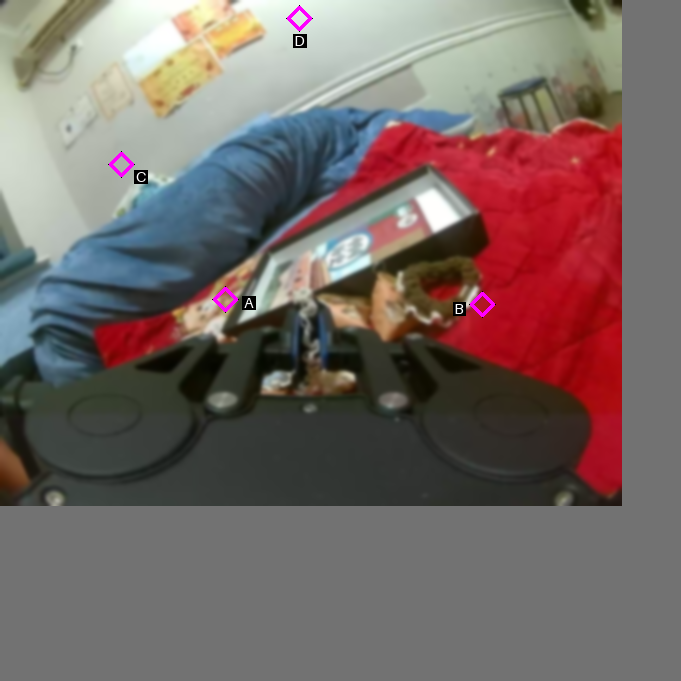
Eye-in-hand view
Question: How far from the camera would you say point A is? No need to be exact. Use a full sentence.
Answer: Point A appears at a camera distance of 553 millimetres.

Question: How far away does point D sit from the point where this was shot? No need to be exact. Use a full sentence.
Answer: Point D has a depth from the camera of 1084 millimetres.

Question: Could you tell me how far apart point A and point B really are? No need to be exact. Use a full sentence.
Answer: The segment joining point A and point B has a length of 472 millimetres.

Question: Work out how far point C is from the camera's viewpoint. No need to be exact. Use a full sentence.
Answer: The distance between the lens and point C is 1189 millimetres.

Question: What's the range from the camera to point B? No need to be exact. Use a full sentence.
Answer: Point B has a depth from the camera of 196 millimetres.

